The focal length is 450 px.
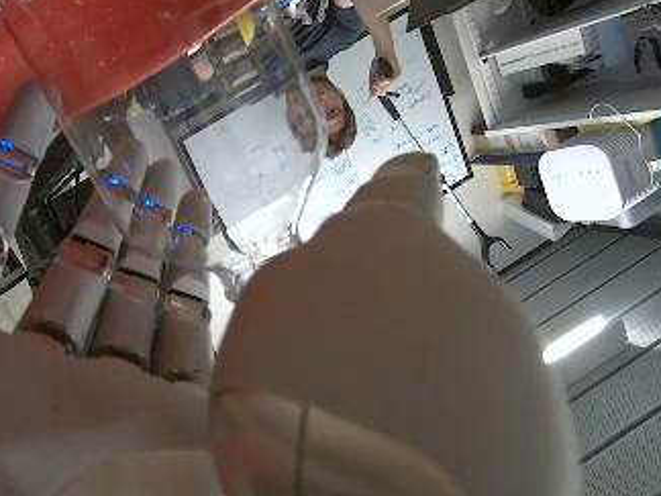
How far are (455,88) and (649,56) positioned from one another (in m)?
0.678

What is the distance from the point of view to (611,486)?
168.7cm

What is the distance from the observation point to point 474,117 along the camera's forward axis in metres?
2.512

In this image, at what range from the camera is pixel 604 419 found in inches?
74.65

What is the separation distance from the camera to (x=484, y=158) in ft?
8.436

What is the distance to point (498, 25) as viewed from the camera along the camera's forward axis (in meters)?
2.328

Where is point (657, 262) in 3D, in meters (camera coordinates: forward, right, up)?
(2.501, 1.371, -0.064)

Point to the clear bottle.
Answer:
[168, 82]

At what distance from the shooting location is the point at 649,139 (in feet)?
6.670

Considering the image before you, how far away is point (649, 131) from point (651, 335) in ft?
2.340

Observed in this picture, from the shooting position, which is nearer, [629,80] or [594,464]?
[594,464]

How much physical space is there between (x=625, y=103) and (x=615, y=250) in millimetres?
893

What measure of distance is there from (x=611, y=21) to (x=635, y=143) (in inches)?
16.49

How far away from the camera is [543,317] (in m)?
2.443

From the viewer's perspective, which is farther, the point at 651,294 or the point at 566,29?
the point at 651,294

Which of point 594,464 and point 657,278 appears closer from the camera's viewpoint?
point 594,464

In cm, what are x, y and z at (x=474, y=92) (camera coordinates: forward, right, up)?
(248.2, 64.1, 68.9)

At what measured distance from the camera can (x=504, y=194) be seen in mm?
2758
